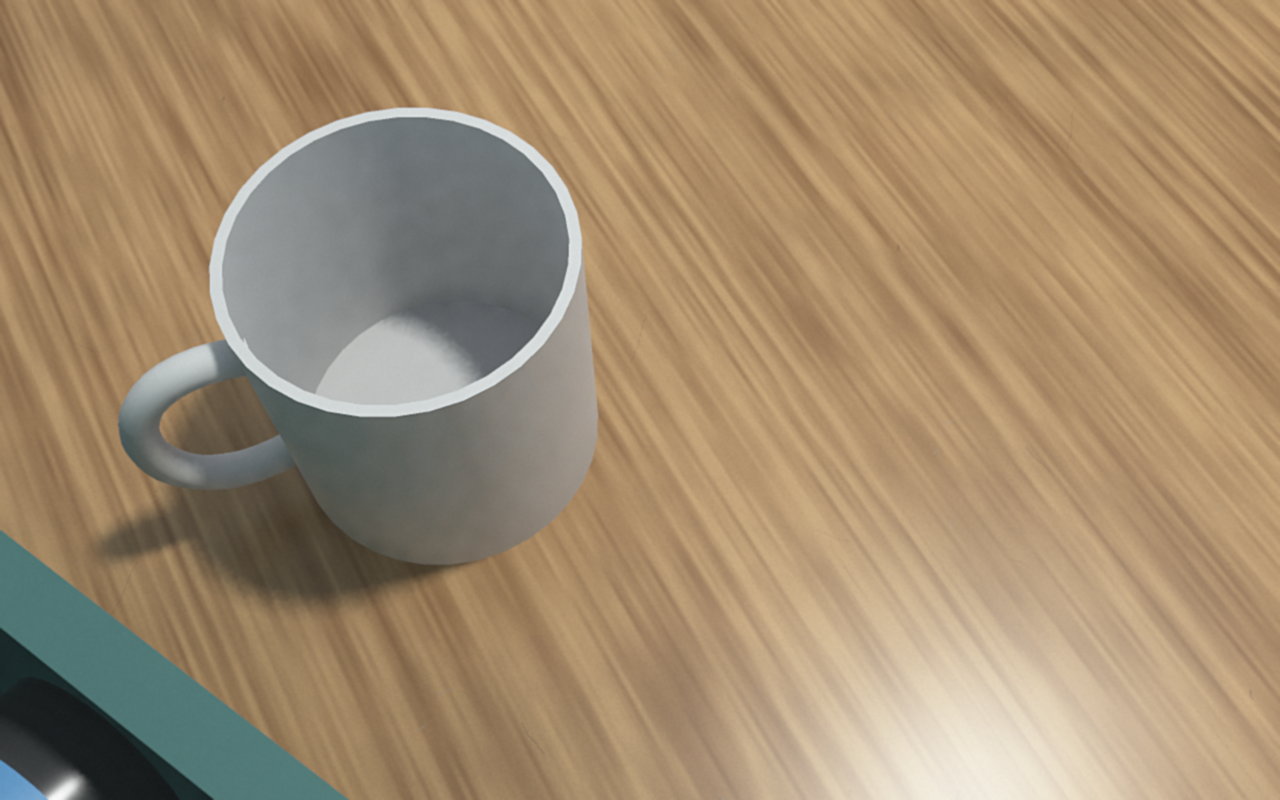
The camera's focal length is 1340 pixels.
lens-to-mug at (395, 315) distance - 42.5 cm
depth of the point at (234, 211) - 33.5 cm
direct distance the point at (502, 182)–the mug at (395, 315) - 8.1 cm
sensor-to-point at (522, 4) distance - 49.2 cm
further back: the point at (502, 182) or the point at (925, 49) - the point at (925, 49)
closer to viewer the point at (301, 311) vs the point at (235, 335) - the point at (235, 335)
